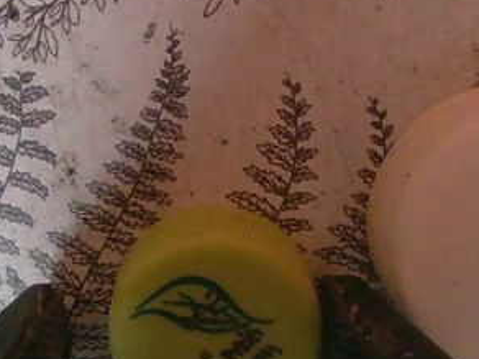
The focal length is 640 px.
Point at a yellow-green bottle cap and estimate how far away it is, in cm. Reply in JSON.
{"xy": [215, 327], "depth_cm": 8.4}
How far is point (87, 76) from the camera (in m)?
0.092
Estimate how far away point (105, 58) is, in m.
0.092
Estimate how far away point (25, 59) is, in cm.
9.2
